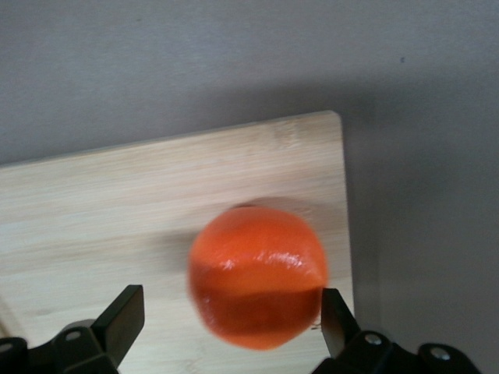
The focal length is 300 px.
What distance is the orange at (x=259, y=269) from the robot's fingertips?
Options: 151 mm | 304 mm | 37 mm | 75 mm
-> 37 mm
